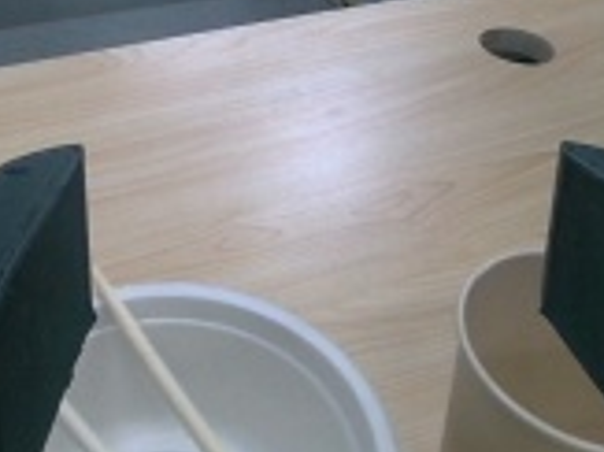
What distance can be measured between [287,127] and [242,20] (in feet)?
4.645

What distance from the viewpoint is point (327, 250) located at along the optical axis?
1.226ft

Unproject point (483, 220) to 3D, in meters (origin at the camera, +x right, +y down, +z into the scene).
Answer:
(0.088, -0.004, 0.404)

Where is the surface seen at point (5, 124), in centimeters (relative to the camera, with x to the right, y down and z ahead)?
(-15.9, -5.5, 41.7)

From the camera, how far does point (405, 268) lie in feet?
1.219

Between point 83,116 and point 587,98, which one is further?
point 587,98

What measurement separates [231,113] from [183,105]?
28 millimetres

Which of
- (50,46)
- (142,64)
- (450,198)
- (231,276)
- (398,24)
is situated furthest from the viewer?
(50,46)

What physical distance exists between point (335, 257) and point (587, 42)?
299 mm

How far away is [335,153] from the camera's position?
16.94 inches

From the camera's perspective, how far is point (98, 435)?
270mm

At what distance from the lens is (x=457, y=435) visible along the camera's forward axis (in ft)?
0.812

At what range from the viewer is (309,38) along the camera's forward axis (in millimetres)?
523

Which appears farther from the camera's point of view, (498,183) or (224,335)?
(498,183)

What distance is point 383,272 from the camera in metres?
0.367

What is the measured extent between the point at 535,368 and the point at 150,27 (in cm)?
157.5

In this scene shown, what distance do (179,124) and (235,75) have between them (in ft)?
0.202

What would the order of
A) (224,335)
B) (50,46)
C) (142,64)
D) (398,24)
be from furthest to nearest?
(50,46)
(398,24)
(142,64)
(224,335)

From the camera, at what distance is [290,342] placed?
27.0cm

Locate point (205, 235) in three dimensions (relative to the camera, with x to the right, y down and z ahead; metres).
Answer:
(-0.045, 0.004, 0.371)

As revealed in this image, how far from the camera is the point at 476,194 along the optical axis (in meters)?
0.419

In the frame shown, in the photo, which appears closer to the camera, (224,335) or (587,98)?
(224,335)

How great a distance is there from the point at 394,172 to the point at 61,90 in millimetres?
193
